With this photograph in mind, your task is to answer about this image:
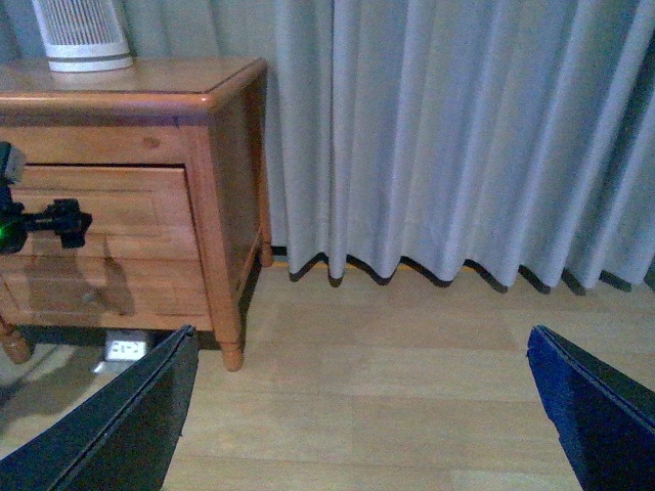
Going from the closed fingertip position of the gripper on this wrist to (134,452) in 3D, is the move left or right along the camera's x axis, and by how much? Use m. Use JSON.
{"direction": "left", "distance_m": 0.043}

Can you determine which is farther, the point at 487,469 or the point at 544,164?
the point at 544,164

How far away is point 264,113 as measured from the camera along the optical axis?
836 mm

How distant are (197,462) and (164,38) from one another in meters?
0.765

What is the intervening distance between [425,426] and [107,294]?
0.560m

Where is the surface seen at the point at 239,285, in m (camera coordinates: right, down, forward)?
(-0.147, 0.060, 0.684)

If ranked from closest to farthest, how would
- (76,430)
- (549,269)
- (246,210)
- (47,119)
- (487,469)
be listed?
(76,430) < (47,119) < (487,469) < (246,210) < (549,269)

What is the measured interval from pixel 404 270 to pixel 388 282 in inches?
2.86

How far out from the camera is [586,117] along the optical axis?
2.481 ft

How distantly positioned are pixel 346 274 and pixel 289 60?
0.537 meters

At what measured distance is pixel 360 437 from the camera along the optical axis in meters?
0.662

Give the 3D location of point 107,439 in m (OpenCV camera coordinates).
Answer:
(-0.036, 0.031, 0.066)

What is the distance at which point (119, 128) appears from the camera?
497 millimetres

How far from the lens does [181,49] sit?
0.794m

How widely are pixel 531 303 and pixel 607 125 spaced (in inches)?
16.72

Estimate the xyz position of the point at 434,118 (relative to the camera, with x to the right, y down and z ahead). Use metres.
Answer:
(0.211, -0.262, 0.804)

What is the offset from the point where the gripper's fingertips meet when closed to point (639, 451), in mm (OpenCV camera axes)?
(46, 12, -30)

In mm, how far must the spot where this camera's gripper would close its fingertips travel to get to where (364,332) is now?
799

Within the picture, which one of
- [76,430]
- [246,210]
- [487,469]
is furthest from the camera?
[246,210]

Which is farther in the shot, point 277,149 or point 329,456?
point 277,149

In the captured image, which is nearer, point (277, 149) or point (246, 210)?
point (246, 210)

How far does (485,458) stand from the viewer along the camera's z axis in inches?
24.85

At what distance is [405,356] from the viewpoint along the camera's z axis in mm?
818

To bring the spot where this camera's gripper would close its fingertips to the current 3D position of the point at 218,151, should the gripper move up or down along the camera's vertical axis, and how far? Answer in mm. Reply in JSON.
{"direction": "up", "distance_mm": 156}

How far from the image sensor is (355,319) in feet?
3.009

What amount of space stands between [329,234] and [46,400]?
0.643 m

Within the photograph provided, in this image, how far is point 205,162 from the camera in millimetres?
518
